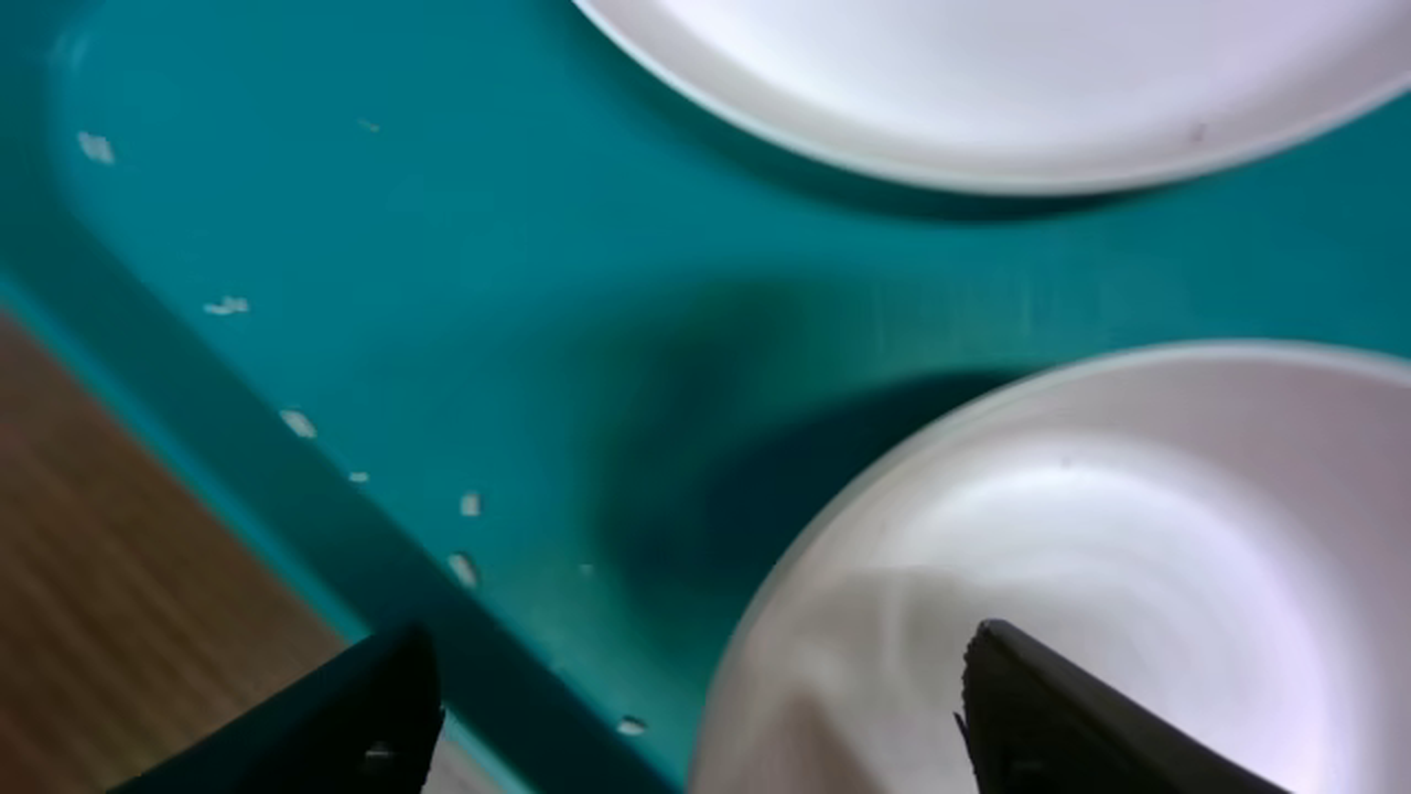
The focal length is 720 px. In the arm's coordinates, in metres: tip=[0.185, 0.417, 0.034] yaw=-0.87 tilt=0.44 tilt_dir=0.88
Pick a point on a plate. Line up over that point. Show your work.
Plate: pixel (1021, 98)
Going straight down, the gripper lands at: (716, 582)
Error right in the picture ~ 0.053 m
Error up in the picture ~ 0.088 m
Picture right, in the arm's axes = (cos(yaw), sin(yaw)) = (cos(-0.87), sin(-0.87)) = (0.645, -0.764)
Picture up, in the arm's axes = (-sin(yaw), cos(yaw)) = (0.764, 0.645)
Move = error right * picture right + error up * picture up = 0.053 * (0.645, -0.764) + 0.088 * (0.764, 0.645) = (0.101, 0.016) m
New position = tip + move = (0.185, 0.417) + (0.101, 0.016) = (0.286, 0.433) m
Distance to move = sqrt(0.101**2 + 0.016**2) = 0.102 m
Lined up before moving (within 0.02 m)? 0.102 >= 0.02, so no
